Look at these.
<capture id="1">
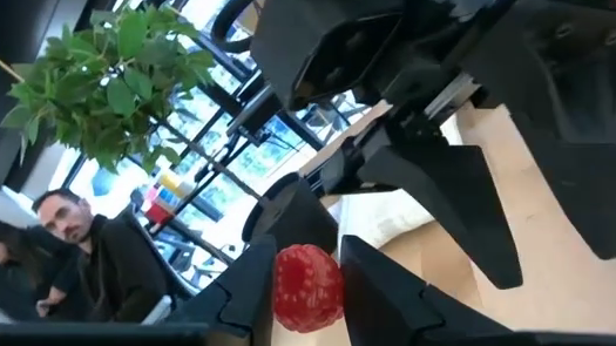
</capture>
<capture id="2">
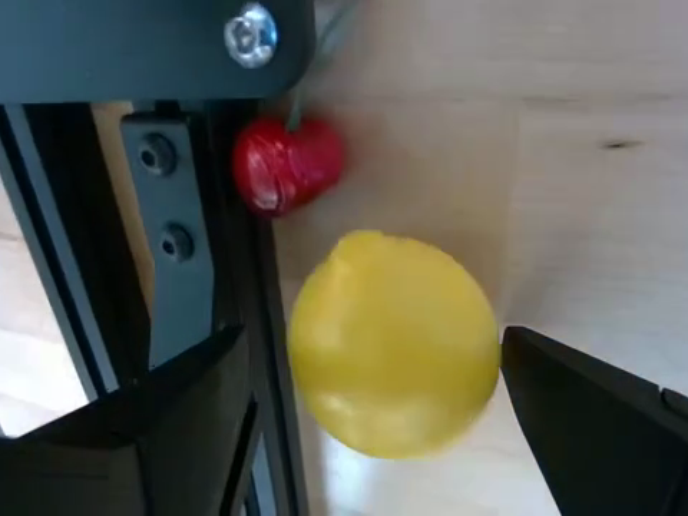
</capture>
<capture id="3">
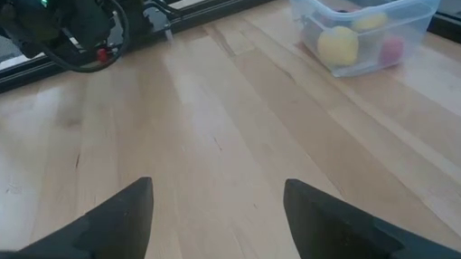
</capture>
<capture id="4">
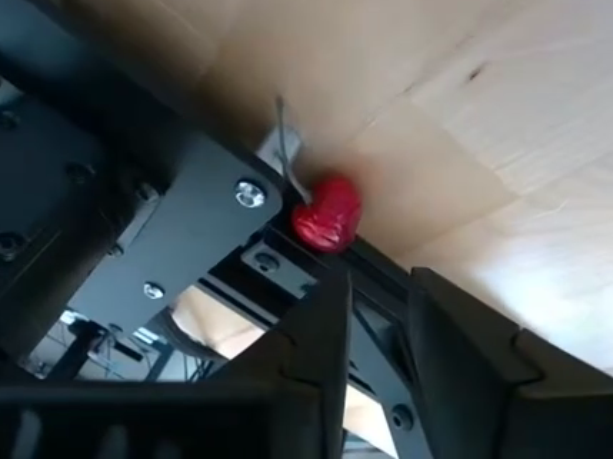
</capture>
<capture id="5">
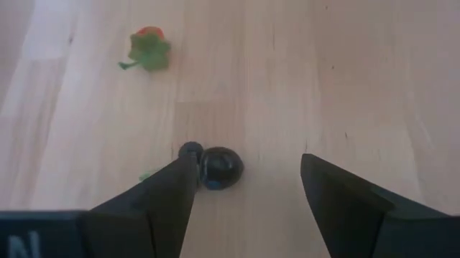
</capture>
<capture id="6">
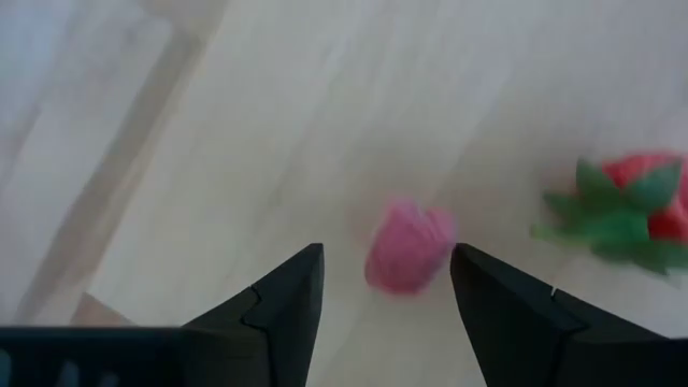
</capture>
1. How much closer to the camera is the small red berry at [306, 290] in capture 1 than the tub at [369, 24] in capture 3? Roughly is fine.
20 centimeters
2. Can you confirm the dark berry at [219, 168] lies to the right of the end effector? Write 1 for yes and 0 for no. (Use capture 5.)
0
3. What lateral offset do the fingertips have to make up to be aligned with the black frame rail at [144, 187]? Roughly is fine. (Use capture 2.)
5 centimeters left
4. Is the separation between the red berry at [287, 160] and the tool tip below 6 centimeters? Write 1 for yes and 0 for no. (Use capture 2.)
1
